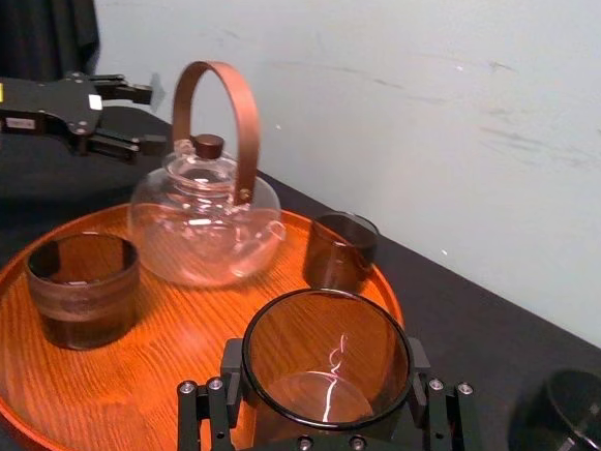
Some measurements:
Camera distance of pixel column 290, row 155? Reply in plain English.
Depth: 62.9 centimeters.
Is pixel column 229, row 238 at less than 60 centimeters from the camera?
yes
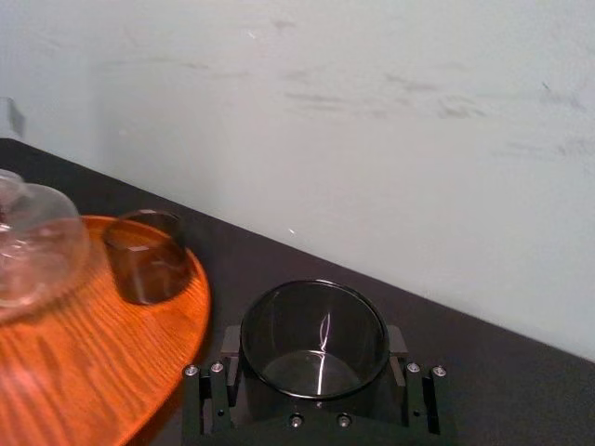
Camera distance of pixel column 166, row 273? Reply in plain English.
Depth: 32.1 centimeters.
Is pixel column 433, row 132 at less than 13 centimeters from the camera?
no
